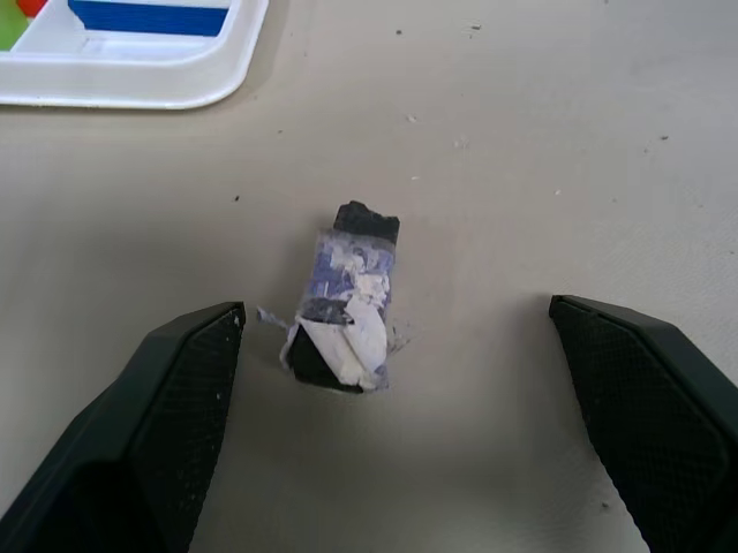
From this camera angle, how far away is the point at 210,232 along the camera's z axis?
0.122 metres

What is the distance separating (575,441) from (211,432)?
0.232ft

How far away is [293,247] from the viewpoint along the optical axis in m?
0.118

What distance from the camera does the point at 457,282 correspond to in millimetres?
111

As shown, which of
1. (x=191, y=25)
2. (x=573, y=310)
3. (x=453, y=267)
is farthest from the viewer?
(x=191, y=25)

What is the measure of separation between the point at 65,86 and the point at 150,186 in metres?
0.040

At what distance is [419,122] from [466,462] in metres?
0.097

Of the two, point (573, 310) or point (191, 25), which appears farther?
point (191, 25)

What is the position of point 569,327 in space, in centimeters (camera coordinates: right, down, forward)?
(4.4, 1.1, 9.7)

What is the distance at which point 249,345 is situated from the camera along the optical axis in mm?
104

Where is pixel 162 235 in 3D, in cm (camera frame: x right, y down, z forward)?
(-5.4, -1.1, 12.2)

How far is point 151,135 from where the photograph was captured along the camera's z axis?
141mm

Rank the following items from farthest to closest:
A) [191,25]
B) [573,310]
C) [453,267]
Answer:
[191,25] → [453,267] → [573,310]

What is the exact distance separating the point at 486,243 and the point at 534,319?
2.3cm

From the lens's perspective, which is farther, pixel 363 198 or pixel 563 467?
pixel 363 198

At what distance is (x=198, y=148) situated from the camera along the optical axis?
13.8 cm

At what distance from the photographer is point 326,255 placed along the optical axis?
0.095 m

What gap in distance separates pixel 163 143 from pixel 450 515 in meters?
0.128

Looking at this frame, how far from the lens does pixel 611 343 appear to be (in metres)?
0.078

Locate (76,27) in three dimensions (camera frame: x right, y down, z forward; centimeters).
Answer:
(-9.7, -8.4, 15.2)

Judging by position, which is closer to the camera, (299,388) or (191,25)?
(299,388)

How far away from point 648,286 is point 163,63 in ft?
0.464

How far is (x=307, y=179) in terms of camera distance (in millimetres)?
129
